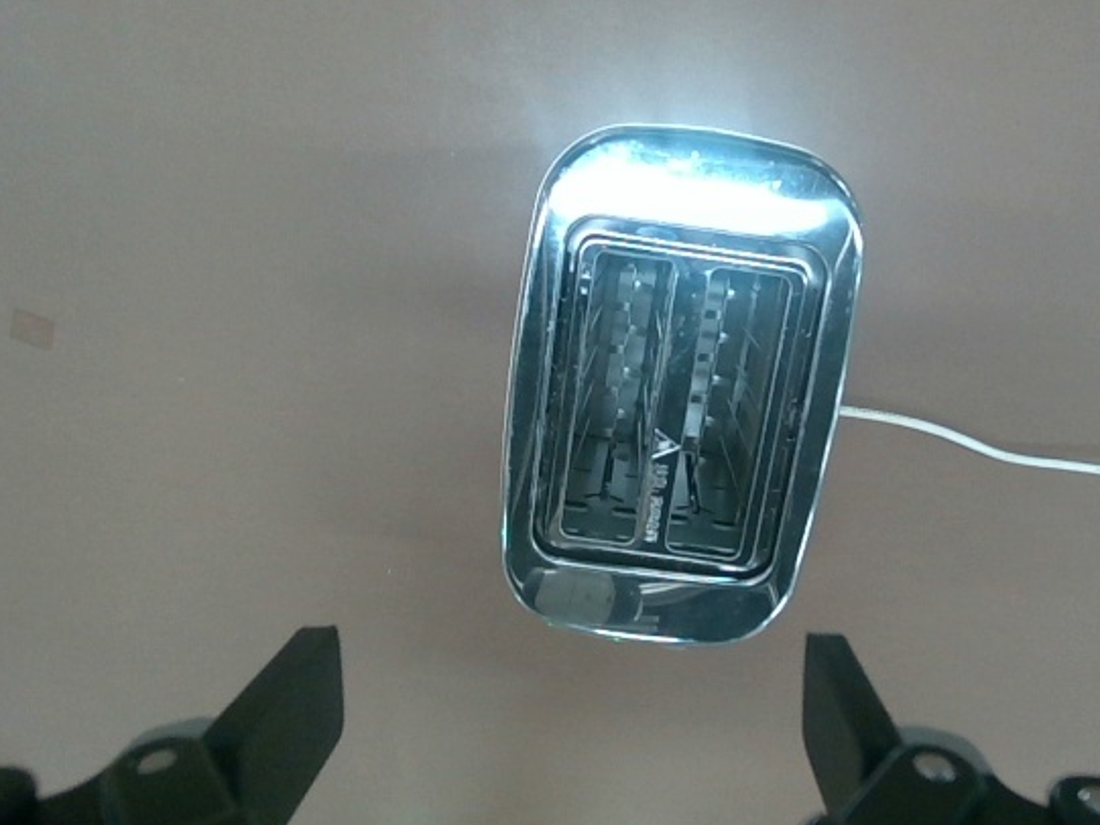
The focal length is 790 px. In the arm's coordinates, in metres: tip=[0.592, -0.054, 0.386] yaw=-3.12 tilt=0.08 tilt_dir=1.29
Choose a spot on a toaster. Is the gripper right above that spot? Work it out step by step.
Toaster: pixel (678, 411)
Going straight down, the gripper lands at: (620, 367)
Offset right in the image ≈ 0.029 m
Offset up in the image ≈ -0.004 m
Image right, in the arm's axes = (cos(yaw), sin(yaw)) = (cos(-3.12), sin(-3.12)) = (-1.000, -0.022)
Image up, in the arm's axes = (-sin(yaw), cos(yaw)) = (0.022, -1.000)
Move = offset right × image right + offset up × image up = 0.029 × (-1.000, -0.022) + (-0.004) × (0.022, -1.000) = (-0.029, 0.003) m
Goal = tip + move = (0.592, -0.054) + (-0.029, 0.003) = (0.563, -0.051) m
Distance to move = √((-0.029)² + 0.003²) = 0.029 m
Lined up (within 0.02 m)? 0.029 ≥ 0.02, so no
